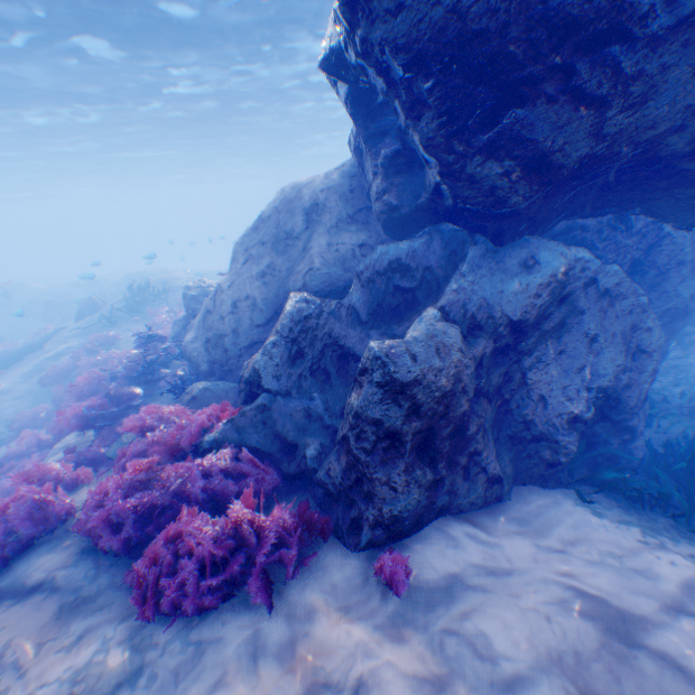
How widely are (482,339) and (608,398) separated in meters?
2.46

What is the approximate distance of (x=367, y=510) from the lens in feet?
14.0

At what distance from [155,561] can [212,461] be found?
131 centimetres

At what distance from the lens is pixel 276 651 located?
10.1 ft

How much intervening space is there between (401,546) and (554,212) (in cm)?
520

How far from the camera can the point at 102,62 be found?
1572 cm

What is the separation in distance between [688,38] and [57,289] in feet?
116

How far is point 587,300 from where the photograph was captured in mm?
5611

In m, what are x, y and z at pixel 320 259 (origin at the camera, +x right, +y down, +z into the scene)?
(-0.54, -1.74, 7.13)

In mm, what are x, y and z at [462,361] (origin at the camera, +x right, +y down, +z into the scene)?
(1507, 185, 4679)

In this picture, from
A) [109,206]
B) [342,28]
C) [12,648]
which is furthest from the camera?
[109,206]

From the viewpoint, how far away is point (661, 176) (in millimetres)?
4587

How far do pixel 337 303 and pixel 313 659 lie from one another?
4.52m

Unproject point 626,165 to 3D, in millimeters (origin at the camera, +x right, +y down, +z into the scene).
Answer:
(3506, -2289, 4500)

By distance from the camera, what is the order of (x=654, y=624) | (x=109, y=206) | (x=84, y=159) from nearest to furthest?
(x=654, y=624)
(x=84, y=159)
(x=109, y=206)

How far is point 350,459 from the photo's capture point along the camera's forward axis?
4.43 m

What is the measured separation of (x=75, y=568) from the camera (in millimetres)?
4147

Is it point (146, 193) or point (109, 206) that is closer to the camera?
point (146, 193)

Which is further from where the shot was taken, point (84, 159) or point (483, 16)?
point (84, 159)

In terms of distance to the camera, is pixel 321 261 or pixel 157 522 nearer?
pixel 157 522

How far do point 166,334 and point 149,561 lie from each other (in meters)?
11.8

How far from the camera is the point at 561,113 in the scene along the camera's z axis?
13.0 ft

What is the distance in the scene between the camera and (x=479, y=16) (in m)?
3.62
